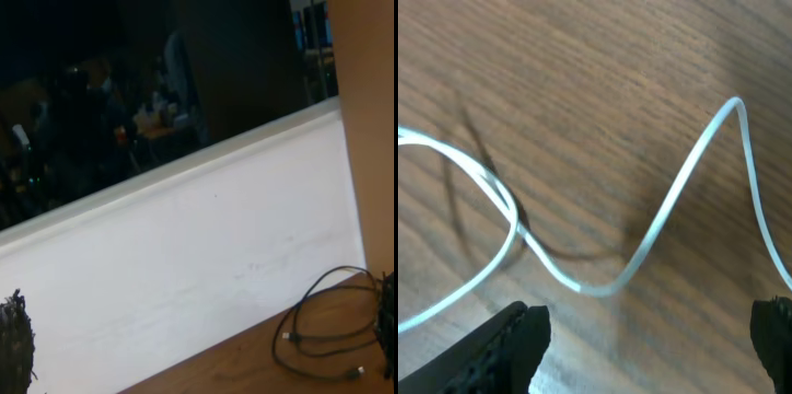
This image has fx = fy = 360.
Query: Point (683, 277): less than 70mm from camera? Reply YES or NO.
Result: NO
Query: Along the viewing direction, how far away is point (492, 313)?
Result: 163mm
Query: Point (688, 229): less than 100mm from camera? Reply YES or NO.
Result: NO
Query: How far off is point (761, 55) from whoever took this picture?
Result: 169mm
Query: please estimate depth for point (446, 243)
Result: 171mm
